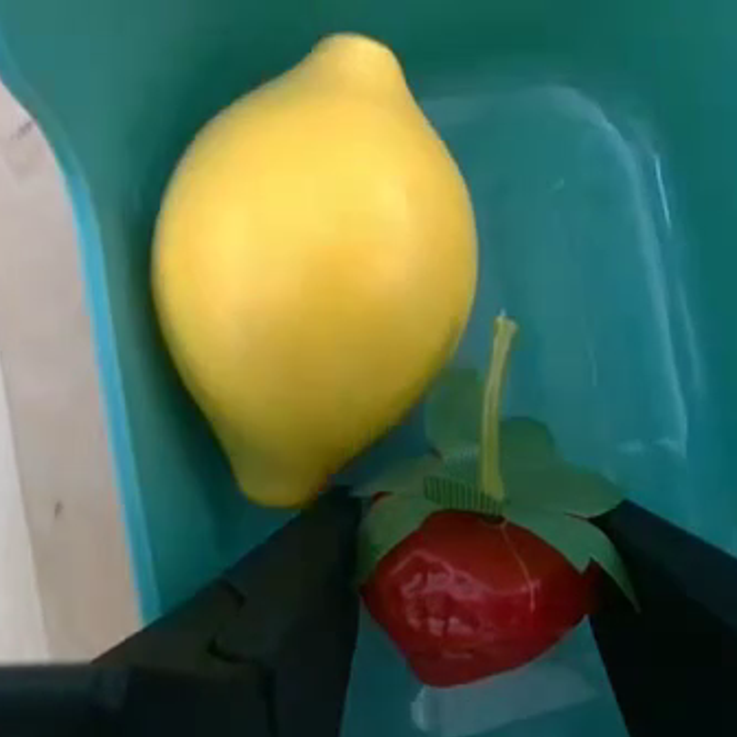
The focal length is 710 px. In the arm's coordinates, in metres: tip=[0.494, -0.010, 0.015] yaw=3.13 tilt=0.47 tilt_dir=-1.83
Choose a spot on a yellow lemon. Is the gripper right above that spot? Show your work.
Yellow lemon: at (314, 248)
Going straight down, the gripper lands at: (477, 525)
Offset right in the image ≈ -0.024 m
Offset up in the image ≈ 0.036 m
Image right, in the arm's axes = (cos(yaw), sin(yaw)) = (cos(3.13), sin(3.13)) = (-1.000, 0.012)
Image up, in the arm's axes = (-sin(yaw), cos(yaw)) = (-0.012, -1.000)
Move = offset right * image right + offset up * image up = -0.024 * (-1.000, 0.012) + 0.036 * (-0.012, -1.000) = (0.024, -0.036) m
Target = tip + move = (0.494, -0.010) + (0.024, -0.036) = (0.518, -0.046) m
Distance to move = sqrt(0.024^2 + (-0.036)^2) = 0.043 m
Lined up (within 0.02 m)? 0.043 >= 0.02, so no
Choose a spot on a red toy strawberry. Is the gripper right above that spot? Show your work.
Red toy strawberry: at (485, 549)
Going straight down, the gripper lands at: (477, 525)
Offset right in the image ≈ -0.004 m
Offset up in the image ≈ -0.001 m
Image right, in the arm's axes = (cos(yaw), sin(yaw)) = (cos(3.13), sin(3.13)) = (-1.000, 0.012)
Image up, in the arm's axes = (-sin(yaw), cos(yaw)) = (-0.012, -1.000)
Move = offset right * image right + offset up * image up = -0.004 * (-1.000, 0.012) + (-0.001) * (-0.012, -1.000) = (0.004, 0.001) m
Target = tip + move = (0.494, -0.010) + (0.004, 0.001) = (0.498, -0.009) m
Distance to move = sqrt(0.004^2 + 0.001^2) = 0.004 m
Lined up (within 0.02 m)? 0.004 < 0.02, so yes
